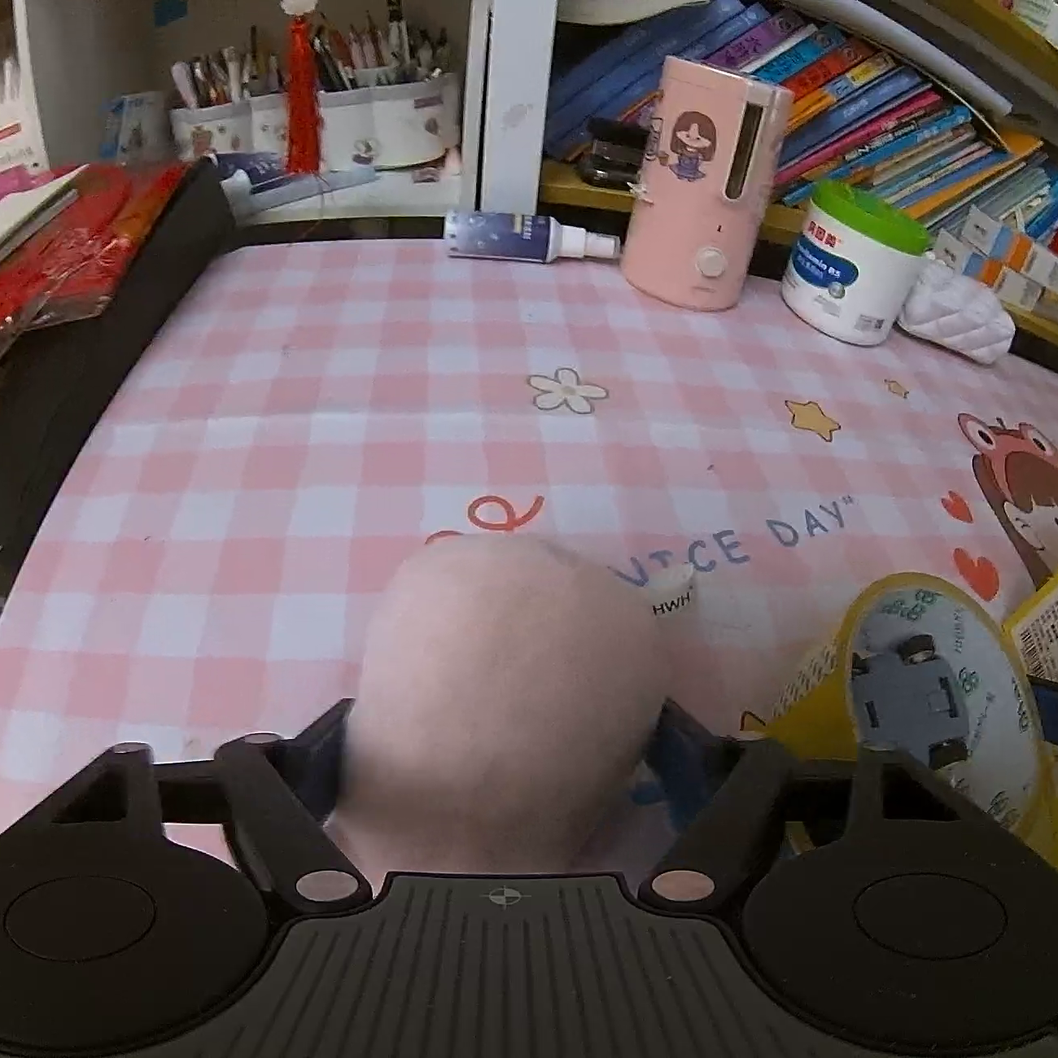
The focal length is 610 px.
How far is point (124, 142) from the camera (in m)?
0.394
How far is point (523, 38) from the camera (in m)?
0.283
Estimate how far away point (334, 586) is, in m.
0.217
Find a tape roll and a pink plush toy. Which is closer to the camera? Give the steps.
Tape roll: at (946, 699), depth ≈ 15.2 cm
Pink plush toy: at (505, 684), depth ≈ 11.3 cm
Depths: 11.3 < 15.2
Closer to the camera: pink plush toy
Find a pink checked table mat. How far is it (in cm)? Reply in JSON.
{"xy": [342, 391], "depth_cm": 28.5}
